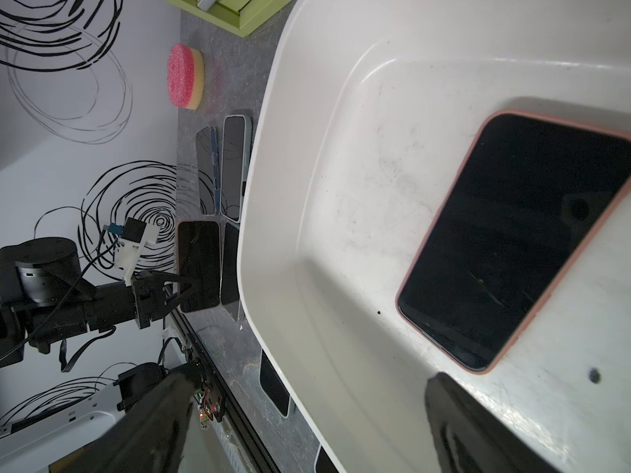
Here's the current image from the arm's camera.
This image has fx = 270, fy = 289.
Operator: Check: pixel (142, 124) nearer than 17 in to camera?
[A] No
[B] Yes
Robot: A
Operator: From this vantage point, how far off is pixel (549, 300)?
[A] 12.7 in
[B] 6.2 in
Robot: B
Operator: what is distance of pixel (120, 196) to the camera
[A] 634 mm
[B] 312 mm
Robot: A
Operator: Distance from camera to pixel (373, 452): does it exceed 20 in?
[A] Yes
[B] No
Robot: B
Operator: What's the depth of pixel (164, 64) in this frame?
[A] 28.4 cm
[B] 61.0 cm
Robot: B
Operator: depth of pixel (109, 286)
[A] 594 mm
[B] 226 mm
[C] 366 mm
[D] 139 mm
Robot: C
